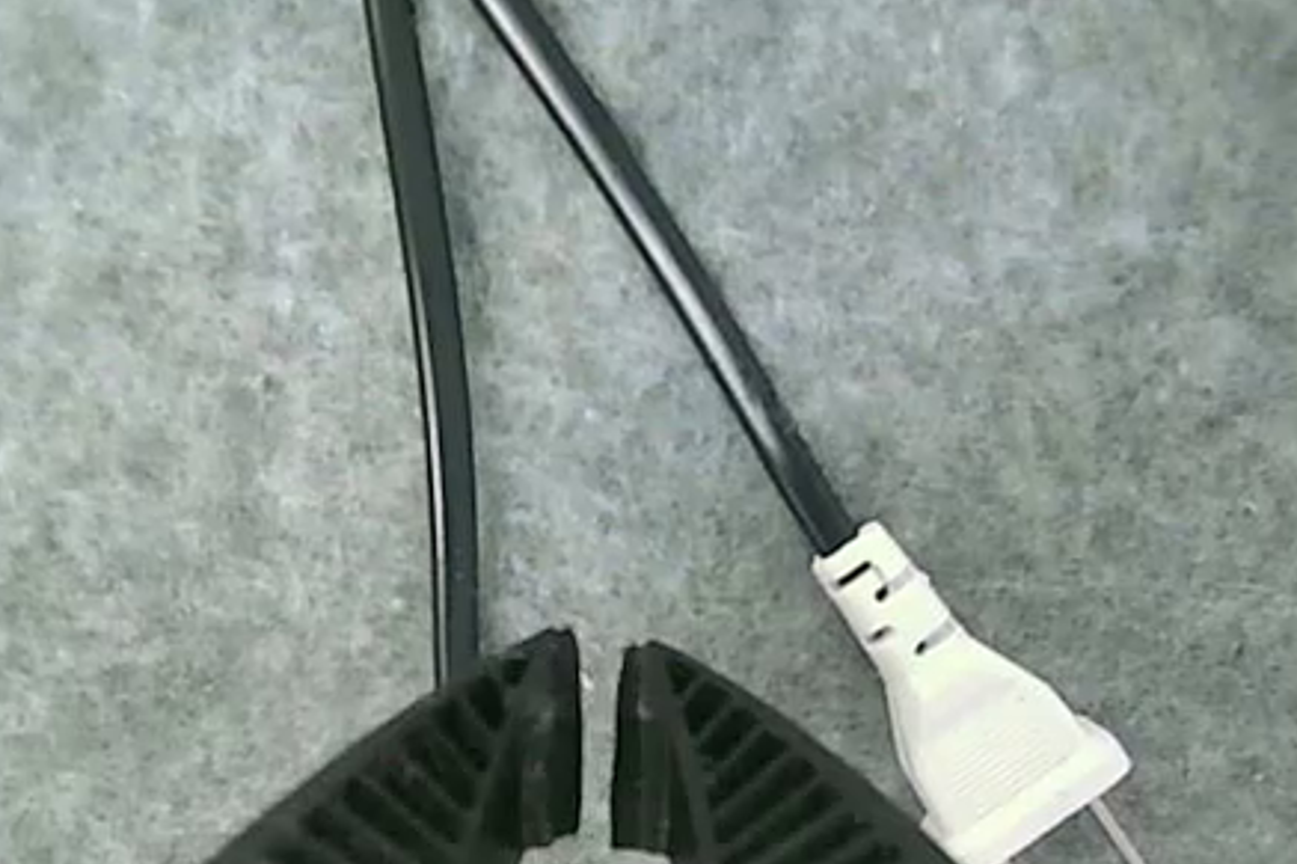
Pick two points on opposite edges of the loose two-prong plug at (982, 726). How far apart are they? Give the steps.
True size ≈ 1.8 cm
Opposite edges: (918, 791), (1033, 675)
Size in pixels = √((1033 - 918)² + (791 - 675)²) = 163 px
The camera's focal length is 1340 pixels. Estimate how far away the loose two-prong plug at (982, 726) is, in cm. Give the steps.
Distance from the camera = focal length × true size / size in pixels = 1340 × 1.8 / 163 = 14.8 cm
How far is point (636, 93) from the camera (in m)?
0.150
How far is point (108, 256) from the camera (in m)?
0.147
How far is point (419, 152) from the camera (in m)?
0.146
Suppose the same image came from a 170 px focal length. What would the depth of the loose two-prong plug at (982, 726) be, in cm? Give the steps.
Distance from the camera = focal length × true size / size in pixels = 170 × 1.8 / 163 = 1.9 cm
